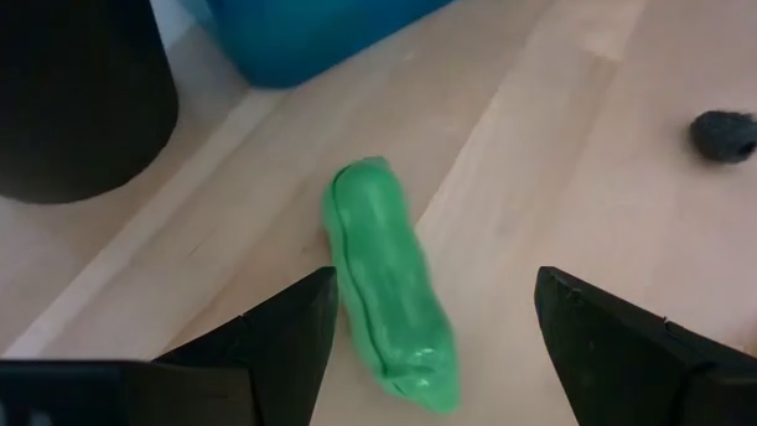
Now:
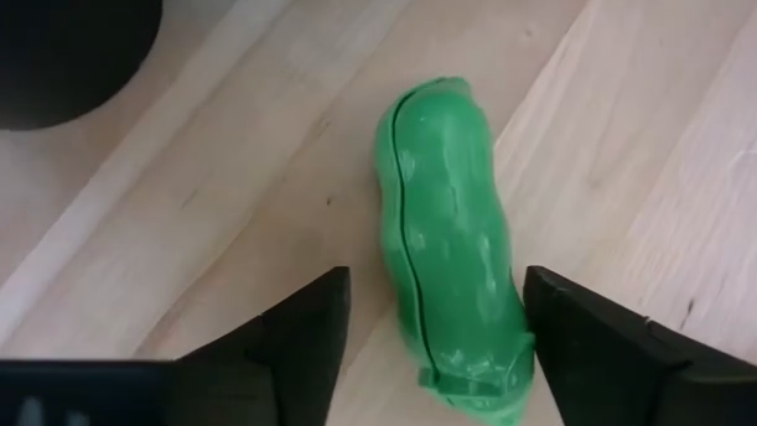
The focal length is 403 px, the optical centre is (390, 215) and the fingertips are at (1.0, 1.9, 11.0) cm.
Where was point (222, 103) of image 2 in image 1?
[219, 182]
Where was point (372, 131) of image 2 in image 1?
[320, 197]
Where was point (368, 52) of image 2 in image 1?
[331, 142]
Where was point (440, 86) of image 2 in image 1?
[365, 161]
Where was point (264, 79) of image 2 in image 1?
[252, 164]
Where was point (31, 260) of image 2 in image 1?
[53, 309]
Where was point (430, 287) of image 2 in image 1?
[372, 303]
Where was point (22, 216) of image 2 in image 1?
[49, 272]
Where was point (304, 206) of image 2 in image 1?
[281, 256]
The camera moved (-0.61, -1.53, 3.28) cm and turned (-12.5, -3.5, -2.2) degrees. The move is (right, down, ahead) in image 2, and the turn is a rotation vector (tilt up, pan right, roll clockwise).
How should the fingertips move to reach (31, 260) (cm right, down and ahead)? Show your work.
In image 1: (53, 309)
Lens distortion: small
With the camera's turn undone = (53, 309) rotated by (12.5, 3.5, 2.2) degrees = (98, 206)
Disparity in x = 98 - 31 = 67 px
Pixels from centre = 98 - 390 = -292 px
Depth = (focal length × move right - pixels from centre × move ahead) / disparity = (403 × (-0.61) - (-292) × 3.28) / 67 = (-245.83 - (-957.76)) / 67 = 711.93 / 67 = 10.6 cm
Right of the camera ≈ -9.6 cm
Down from the camera ≈ 1.2 cm
From the fingertips = (right, down, depth) - fingertips = (-9.6, 1.2, 10.6) - (1.0, 1.9, 11.0) = (-10.6, -0.7, -0.4) cm
Would closing now pinch that exact spot? no
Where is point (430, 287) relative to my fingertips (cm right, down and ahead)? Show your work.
In image 1: (372, 303)
Lens distortion: small
With the camera's turn undone = (372, 303) rotated by (12.5, 3.5, 2.2) degrees = (395, 213)
Disparity in y = 213 - 287 = -74 px
Pixels from centre = 213 - 215 = -2 px
Depth = (focal length × move down - pixels from centre × move ahead) / disparity = (403 × (-1.53) - (-2) × 3.28) / (-74) = (-616.59 - (-6.56)) / (-74) = -610.03 / (-74) = 8.2 cm
Right of the camera = (x - centre x) × depth / focal length = (430 - 390) × 8.2 / 403 = 0.8 cm
Down from the camera = (y - centre y) × depth / focal length = (287 - 215) × 8.2 / 403 = 1.5 cm
From the fingertips = (right, down, depth) - fingertips = (0.8, 1.5, 8.2) - (1.0, 1.9, 11.0) = (-0.2, -0.4, -2.8) cm
Would closing now pinch that exact spot? maybe
